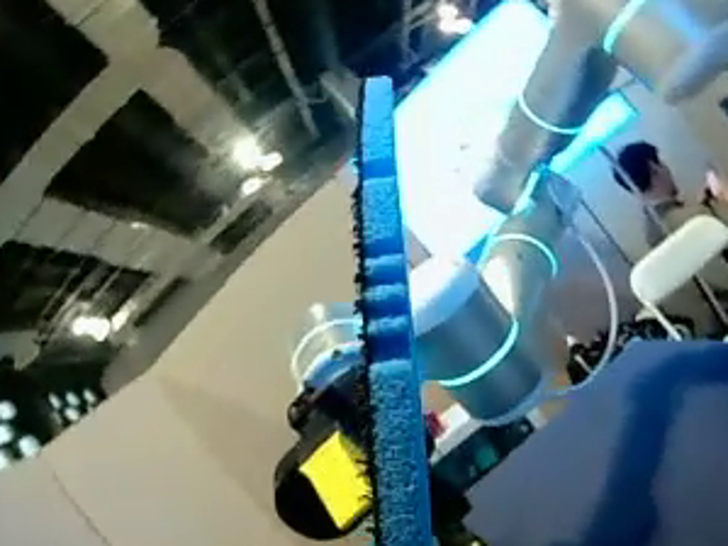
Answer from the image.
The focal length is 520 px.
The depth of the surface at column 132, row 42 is 12 feet.
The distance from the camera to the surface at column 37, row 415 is 17 feet.
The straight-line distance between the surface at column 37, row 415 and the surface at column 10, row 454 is 2 feet.
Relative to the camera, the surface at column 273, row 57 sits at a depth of 16 feet.
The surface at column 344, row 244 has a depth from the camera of 8 feet.
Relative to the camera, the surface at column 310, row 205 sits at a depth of 8 feet.
